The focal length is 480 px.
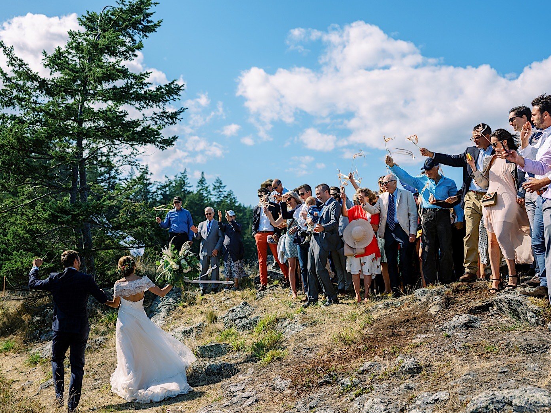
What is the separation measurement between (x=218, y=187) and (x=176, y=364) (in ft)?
178

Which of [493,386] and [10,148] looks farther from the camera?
[10,148]

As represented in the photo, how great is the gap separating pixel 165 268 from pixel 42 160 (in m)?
11.4

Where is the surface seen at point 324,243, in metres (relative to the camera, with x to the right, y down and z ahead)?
(0.98, 0.74, 9.43)

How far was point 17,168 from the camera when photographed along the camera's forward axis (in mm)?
14477

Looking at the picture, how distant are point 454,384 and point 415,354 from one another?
1.05 metres

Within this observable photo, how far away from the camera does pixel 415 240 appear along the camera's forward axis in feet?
30.0

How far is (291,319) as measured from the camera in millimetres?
9169

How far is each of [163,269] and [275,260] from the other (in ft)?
14.9

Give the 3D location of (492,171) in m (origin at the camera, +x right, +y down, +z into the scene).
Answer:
(3.20, -0.51, 7.05)

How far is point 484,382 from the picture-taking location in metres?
4.58

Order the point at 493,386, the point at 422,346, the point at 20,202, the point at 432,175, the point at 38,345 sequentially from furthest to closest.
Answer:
1. the point at 20,202
2. the point at 38,345
3. the point at 432,175
4. the point at 422,346
5. the point at 493,386

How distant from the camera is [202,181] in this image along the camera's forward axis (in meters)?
59.6

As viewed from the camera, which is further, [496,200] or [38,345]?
[38,345]

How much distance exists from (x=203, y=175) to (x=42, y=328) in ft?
154

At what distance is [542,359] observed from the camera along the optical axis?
476 cm

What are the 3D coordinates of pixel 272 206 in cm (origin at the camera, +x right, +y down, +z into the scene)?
(-6, 0, 1164)

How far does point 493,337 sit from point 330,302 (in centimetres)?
412

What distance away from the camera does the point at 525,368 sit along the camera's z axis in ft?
15.2

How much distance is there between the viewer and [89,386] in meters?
8.68

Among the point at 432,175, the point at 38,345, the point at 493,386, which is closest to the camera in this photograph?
the point at 493,386

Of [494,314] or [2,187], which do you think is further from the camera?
[2,187]

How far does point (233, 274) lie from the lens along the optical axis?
43.0ft
